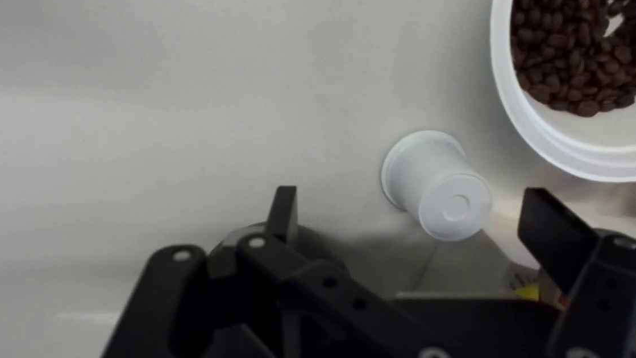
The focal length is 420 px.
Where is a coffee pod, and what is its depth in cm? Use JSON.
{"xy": [439, 186], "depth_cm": 19.0}
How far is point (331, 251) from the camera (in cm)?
25.2
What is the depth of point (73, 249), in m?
0.23
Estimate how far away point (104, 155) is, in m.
0.22
